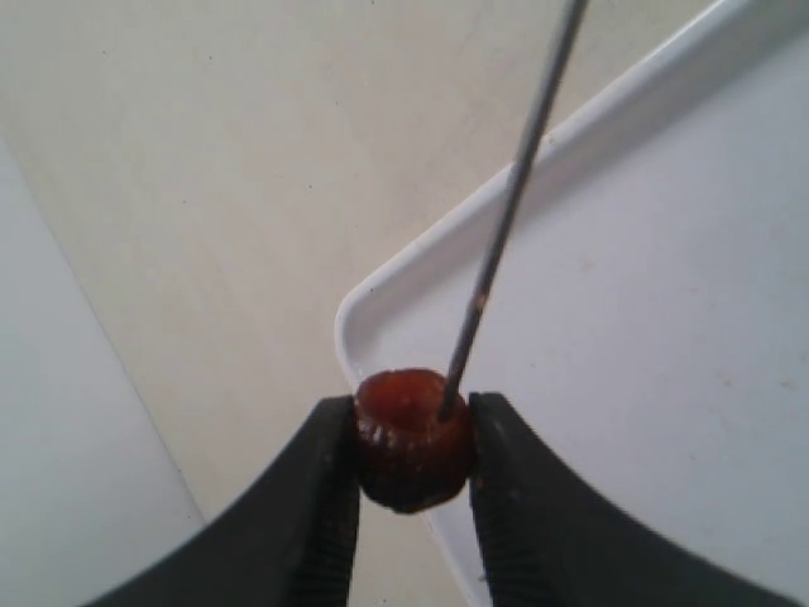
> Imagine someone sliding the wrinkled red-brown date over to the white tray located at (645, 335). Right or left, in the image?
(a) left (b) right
b
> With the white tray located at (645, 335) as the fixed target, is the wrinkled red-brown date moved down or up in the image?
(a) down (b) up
b
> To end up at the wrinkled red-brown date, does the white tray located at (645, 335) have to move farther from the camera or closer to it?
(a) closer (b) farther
a
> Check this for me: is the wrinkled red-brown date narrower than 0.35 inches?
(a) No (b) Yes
a
